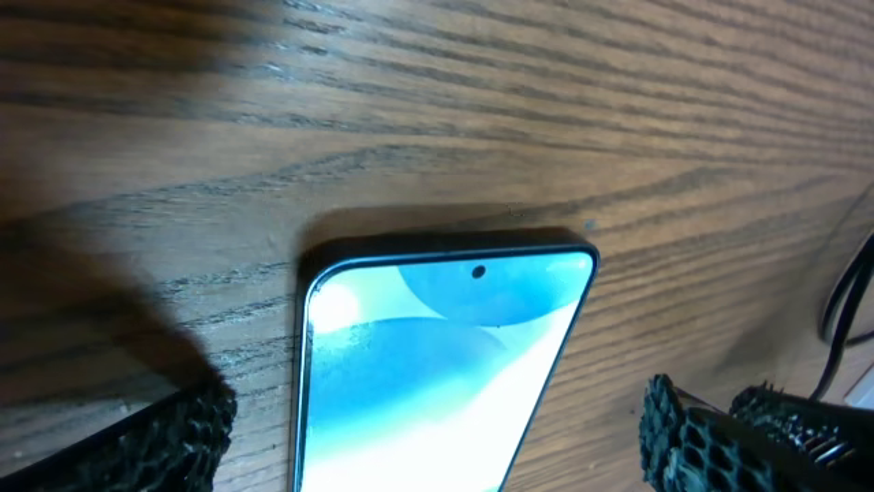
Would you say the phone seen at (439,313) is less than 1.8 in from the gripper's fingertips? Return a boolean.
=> True
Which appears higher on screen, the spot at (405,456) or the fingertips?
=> The fingertips
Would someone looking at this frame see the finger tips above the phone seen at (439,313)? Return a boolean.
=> False
